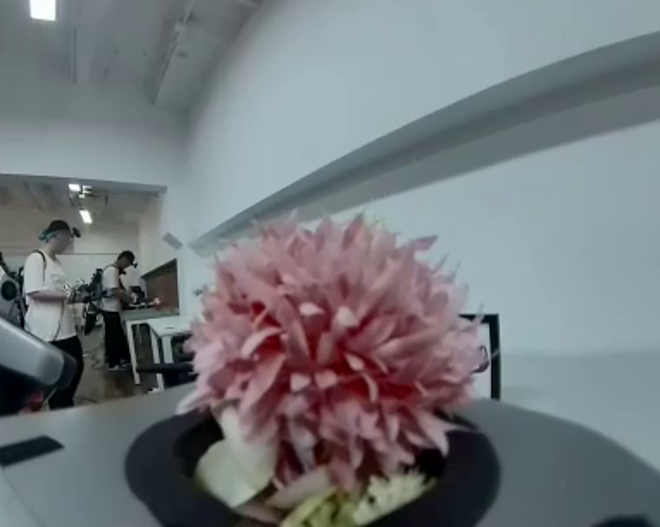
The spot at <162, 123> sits 7.7 feet from the camera.
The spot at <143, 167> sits 7.3 feet from the camera.
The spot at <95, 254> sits 10.9 feet from the camera.
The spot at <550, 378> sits 1.6 feet from the camera.
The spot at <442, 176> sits 2.6 feet from the camera.
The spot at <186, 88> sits 7.1 feet from the camera.
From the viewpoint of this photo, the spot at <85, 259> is 10.6 feet away.
